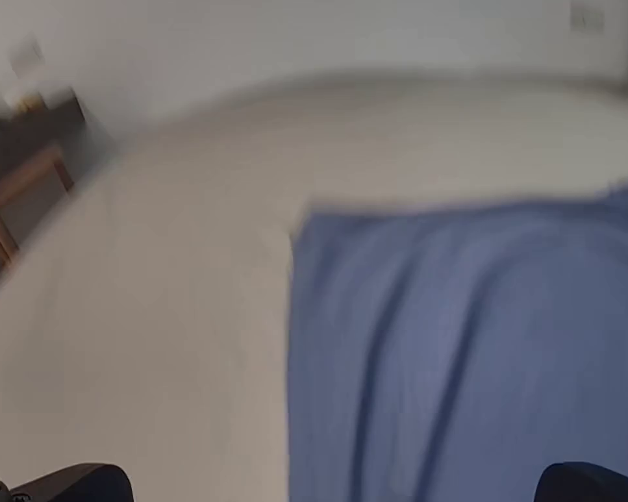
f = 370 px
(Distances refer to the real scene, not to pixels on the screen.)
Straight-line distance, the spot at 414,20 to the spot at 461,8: 17.6 cm.
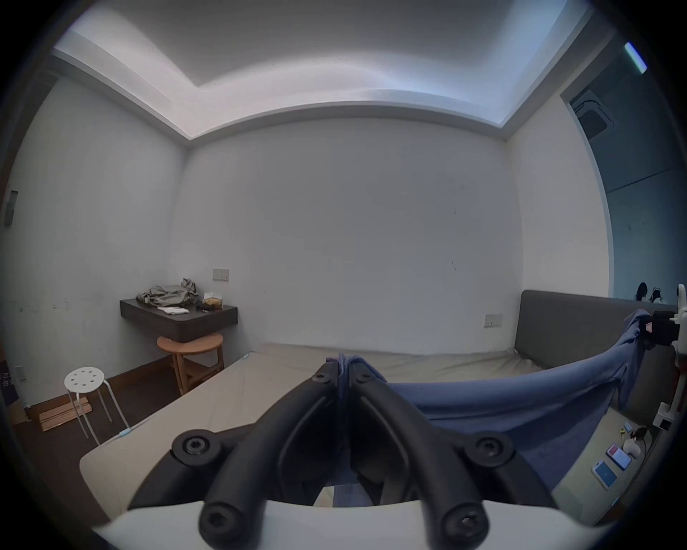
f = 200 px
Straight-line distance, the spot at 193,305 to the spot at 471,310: 209.4 cm.
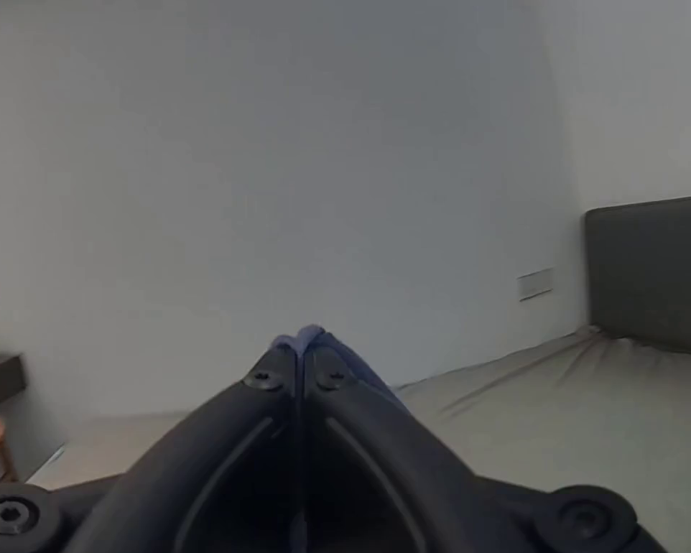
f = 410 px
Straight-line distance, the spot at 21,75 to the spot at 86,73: 31.0 cm.
